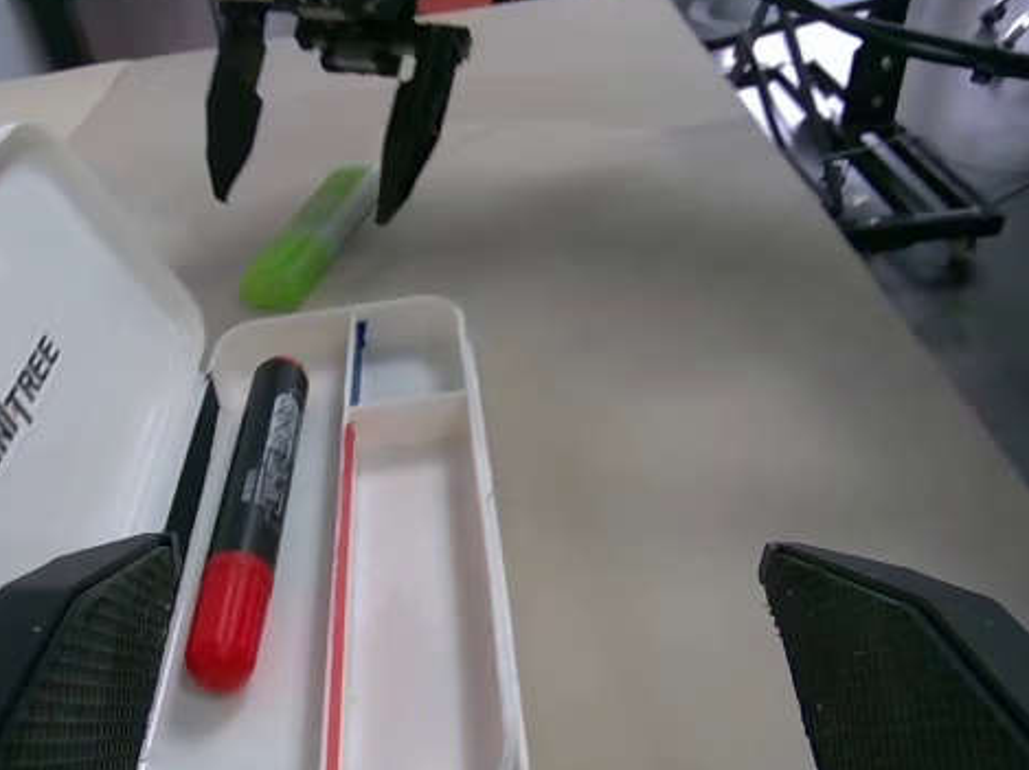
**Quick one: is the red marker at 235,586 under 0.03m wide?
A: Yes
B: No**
A

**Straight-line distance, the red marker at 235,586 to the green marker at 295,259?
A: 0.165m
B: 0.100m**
A

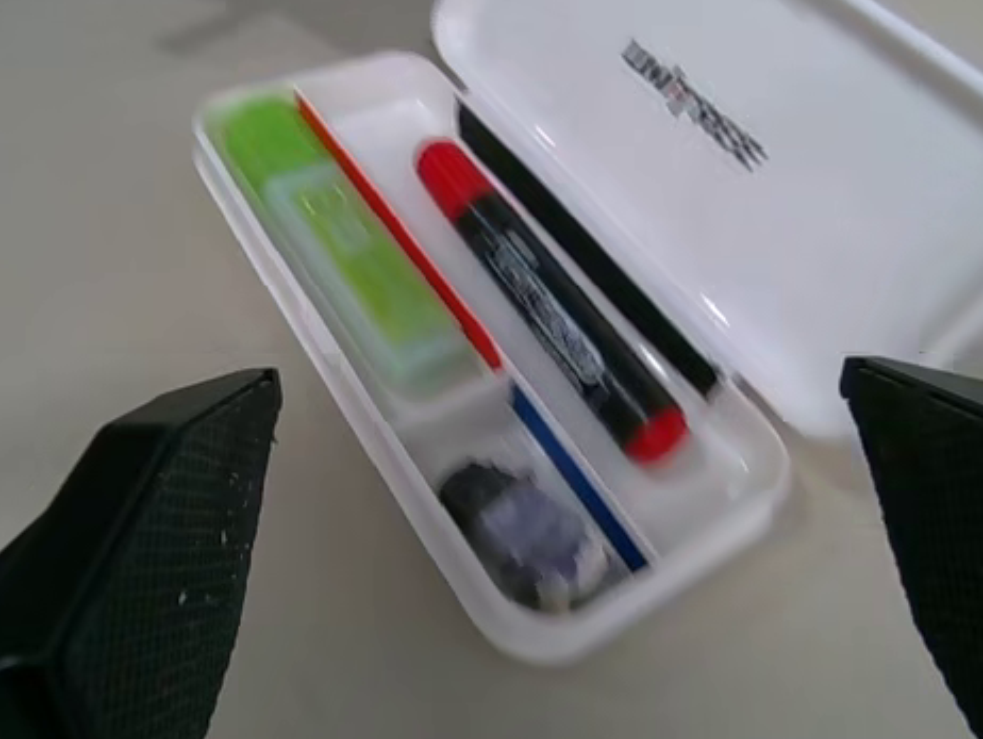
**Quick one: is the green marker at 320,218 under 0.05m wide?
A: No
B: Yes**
B

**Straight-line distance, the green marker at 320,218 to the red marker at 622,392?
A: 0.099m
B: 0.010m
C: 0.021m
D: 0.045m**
A

